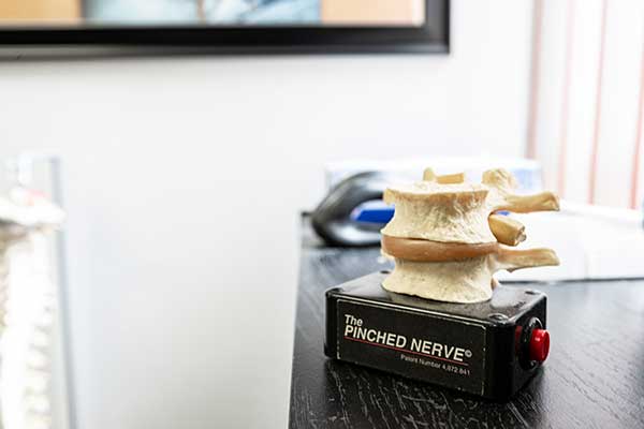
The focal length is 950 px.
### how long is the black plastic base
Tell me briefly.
About 97 mm.

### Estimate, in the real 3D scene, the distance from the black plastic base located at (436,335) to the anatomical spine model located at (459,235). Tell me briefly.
I'd say 50 mm.

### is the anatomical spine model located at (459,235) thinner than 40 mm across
No

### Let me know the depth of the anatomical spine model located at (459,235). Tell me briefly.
The camera is 465 mm from the anatomical spine model located at (459,235).

